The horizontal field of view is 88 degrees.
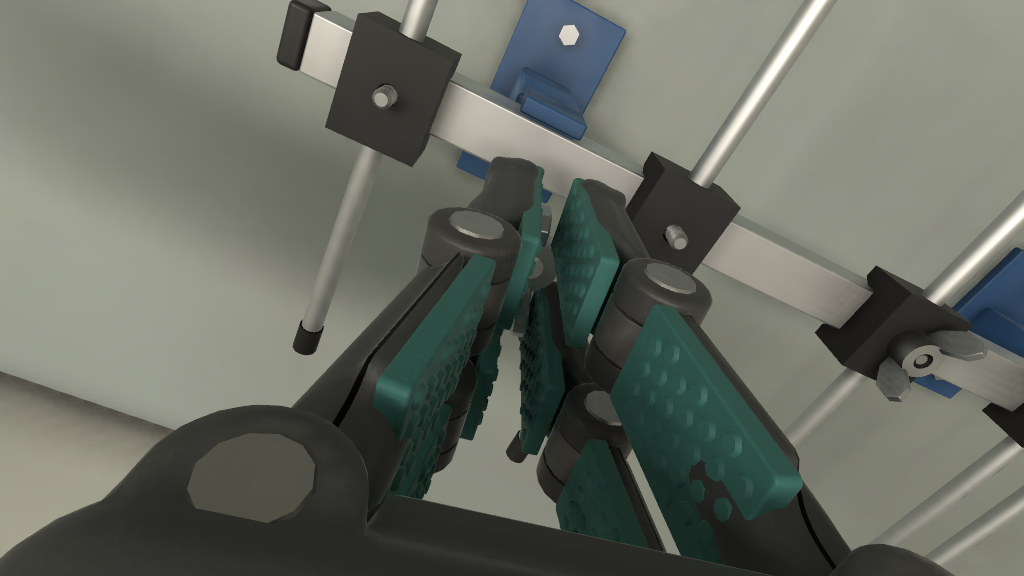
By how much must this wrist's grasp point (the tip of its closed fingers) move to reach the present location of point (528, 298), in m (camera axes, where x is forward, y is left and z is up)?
(0.011, 0.000, -0.003)

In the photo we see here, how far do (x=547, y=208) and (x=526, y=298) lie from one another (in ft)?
0.083

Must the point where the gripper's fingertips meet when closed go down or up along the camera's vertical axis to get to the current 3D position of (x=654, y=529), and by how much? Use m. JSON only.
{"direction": "down", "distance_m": 0.040}

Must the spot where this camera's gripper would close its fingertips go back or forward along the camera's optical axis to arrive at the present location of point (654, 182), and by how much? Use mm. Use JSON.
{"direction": "forward", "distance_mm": 49}

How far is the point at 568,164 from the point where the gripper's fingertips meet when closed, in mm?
75

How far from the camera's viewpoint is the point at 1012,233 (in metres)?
0.183

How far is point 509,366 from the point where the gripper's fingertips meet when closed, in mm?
246

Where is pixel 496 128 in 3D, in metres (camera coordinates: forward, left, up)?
(0.183, 0.005, 0.055)

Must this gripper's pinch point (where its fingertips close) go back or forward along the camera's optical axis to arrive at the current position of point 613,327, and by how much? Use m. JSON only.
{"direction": "back", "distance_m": 0.038}

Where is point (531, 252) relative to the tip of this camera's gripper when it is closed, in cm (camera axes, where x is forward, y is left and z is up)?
(-3.6, 0.1, 0.6)

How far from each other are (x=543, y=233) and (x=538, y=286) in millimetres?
22

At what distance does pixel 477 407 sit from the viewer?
0.110 m

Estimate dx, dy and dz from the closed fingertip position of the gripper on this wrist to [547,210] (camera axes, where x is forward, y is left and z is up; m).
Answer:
(-0.001, -0.004, 0.019)

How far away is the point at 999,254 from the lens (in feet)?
1.037

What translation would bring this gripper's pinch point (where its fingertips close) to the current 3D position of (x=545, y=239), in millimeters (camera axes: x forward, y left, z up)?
(-3, -3, 12)

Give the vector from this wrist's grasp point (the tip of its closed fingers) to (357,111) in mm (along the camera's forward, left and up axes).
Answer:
(39, 53, 56)

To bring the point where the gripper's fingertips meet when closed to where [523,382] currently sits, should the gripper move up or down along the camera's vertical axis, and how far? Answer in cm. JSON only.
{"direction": "down", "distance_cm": 2.3}

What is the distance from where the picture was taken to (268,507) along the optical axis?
3.5cm

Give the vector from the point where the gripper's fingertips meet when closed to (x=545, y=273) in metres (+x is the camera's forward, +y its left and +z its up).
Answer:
(0.011, -0.004, 0.004)
